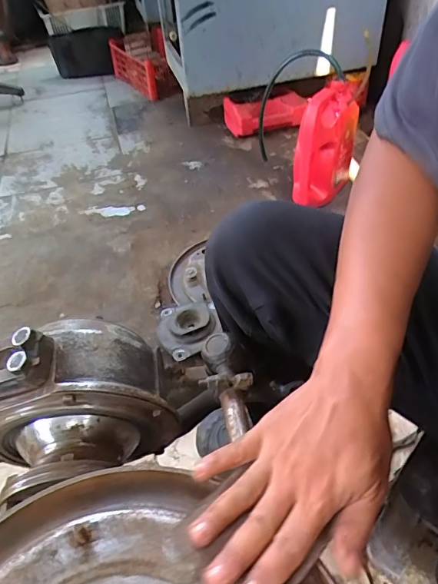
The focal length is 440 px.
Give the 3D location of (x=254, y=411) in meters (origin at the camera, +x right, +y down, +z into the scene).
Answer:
(0.037, 0.125, 0.461)

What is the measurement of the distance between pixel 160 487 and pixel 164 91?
1731mm

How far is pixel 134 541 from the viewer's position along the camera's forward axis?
1.008ft

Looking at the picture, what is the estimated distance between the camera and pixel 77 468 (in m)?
0.362

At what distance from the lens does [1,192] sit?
52.87 inches

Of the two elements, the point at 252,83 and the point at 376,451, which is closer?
the point at 376,451

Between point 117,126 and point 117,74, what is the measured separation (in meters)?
0.539

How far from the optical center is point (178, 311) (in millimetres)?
888

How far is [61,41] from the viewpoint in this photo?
2.192 metres

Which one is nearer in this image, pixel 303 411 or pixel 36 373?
pixel 303 411

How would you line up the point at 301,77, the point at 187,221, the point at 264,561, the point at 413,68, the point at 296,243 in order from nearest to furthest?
the point at 264,561, the point at 413,68, the point at 296,243, the point at 187,221, the point at 301,77

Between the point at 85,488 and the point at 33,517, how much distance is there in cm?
4.1

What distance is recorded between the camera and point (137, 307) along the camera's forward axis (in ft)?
3.237

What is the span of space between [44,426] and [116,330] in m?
0.112

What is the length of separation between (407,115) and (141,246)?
86.5 cm

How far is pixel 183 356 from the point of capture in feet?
2.695

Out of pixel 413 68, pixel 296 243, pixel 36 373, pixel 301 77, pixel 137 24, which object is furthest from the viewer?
pixel 137 24

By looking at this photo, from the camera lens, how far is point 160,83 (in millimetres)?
1689

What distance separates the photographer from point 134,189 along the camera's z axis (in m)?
1.345

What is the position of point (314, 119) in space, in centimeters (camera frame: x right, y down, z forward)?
(22.3, -40.2, 103.0)

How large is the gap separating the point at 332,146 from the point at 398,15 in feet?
1.942

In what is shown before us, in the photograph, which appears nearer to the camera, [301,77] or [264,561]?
[264,561]

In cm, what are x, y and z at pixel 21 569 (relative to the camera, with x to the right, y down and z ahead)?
(-13.2, 18.5, 29.5)
